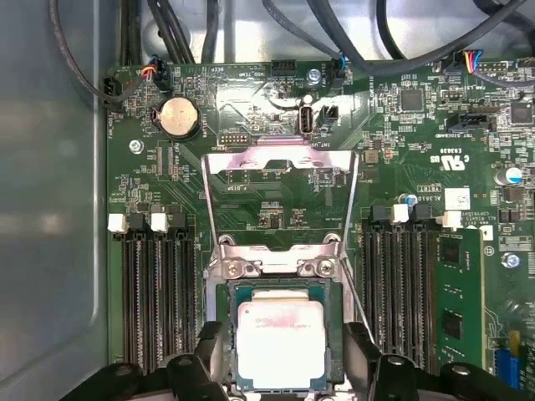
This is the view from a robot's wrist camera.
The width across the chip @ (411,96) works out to 1.2 cm.
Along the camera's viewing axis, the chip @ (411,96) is 17.5 cm out.
